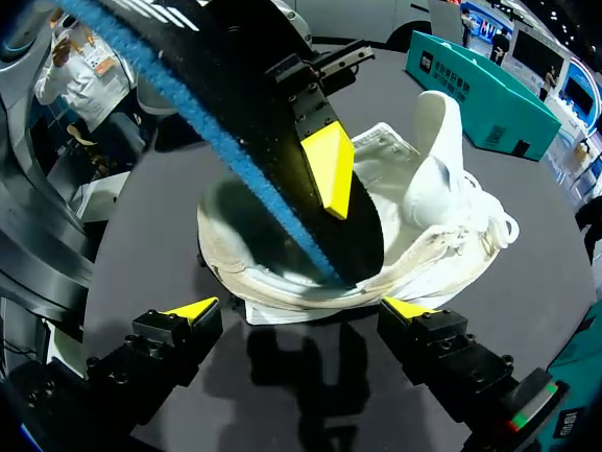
Prompt: I'm trying to figure out if the spot at (202, 400) or the spot at (208, 230) is closer to the camera. Which? Reply in plain English.
Response: The spot at (208, 230), I think.

Prompt: I'm trying to figure out if the spot at (292, 409) or the spot at (201, 215) is closer to the camera. Which? Reply in plain English.
Response: The spot at (201, 215), I think.

Prompt: I'm trying to figure out if the spot at (317, 112) or the spot at (213, 398) is closer to the camera. Which? Reply in plain English.
Response: The spot at (317, 112), I think.

Prompt: How far does the spot at (160, 161) lie from the point of view of this shot? Reply in plain English.
Response: Close to 29.3 cm.

